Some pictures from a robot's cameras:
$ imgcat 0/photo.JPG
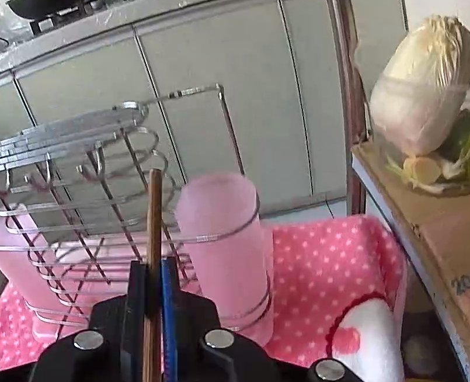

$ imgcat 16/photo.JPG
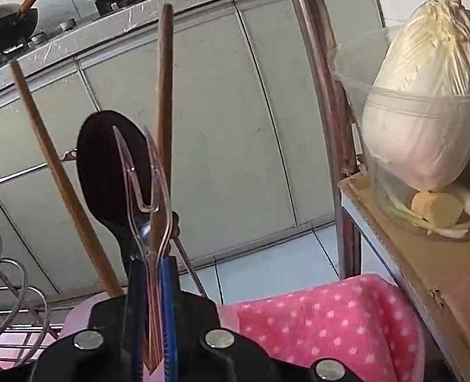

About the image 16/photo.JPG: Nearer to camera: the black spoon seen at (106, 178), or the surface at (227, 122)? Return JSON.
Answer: {"estimate": "black spoon seen at (106, 178)"}
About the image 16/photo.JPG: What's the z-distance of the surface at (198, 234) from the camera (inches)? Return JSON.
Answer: {"estimate_in": 41.2}
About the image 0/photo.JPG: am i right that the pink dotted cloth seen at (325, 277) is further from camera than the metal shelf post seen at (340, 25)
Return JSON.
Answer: {"estimate": false}
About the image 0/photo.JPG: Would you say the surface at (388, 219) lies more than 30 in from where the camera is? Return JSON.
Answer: {"estimate": false}
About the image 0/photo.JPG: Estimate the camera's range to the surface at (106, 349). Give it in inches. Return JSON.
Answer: {"estimate_in": 2.9}
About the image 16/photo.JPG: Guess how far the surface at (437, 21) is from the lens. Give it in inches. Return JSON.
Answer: {"estimate_in": 11.2}
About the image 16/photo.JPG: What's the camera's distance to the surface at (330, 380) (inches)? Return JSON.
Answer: {"estimate_in": 2.8}
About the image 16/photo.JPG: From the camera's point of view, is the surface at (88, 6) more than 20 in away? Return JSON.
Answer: {"estimate": true}
